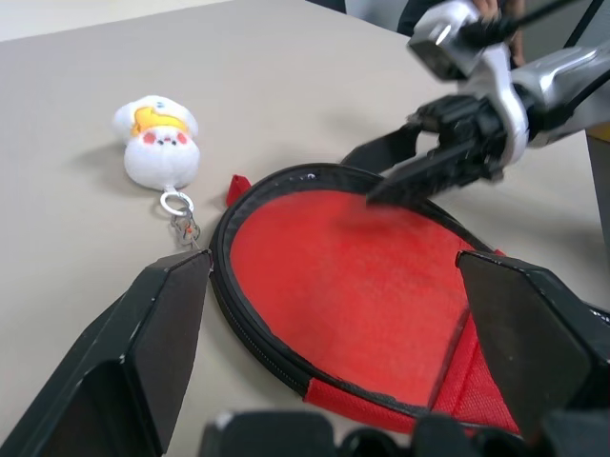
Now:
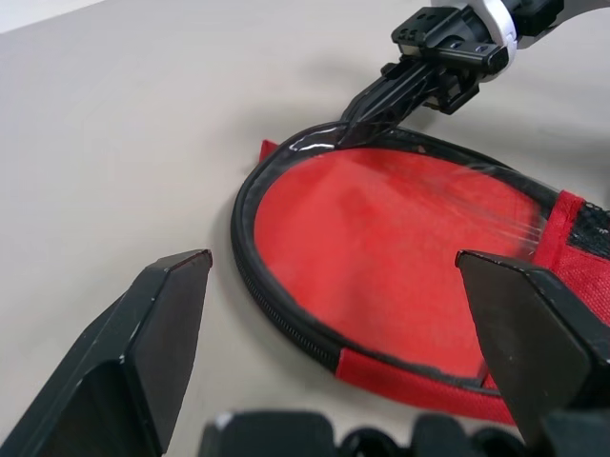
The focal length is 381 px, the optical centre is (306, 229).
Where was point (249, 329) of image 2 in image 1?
[228, 352]
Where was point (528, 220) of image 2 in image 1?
hidden
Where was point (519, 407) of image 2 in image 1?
on the gripper
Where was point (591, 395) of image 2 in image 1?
on the gripper
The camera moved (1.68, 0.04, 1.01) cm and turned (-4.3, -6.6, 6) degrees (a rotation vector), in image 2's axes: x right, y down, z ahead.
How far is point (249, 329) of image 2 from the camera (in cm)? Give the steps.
Same point in image 1: (228, 352)
Lens distortion: small
Corrected for the turn = (228, 352) rotated by (4.3, 6.6, -6) degrees = (285, 324)
Shift in x = 285 - 249 = 36 px
Pixels from centre = 285 - 306 = -21 px
Depth = (focal length * move right - pixels from centre * move ahead) / shift = (381 * 1.68 - (-21) * 1.01) / 36 = (640.08 - (-21.21)) / 36 = 661.29 / 36 = 18.4 cm
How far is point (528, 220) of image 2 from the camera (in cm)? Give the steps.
Same point in image 1: hidden, so can't triangulate
Depth ≈ 22.4 cm
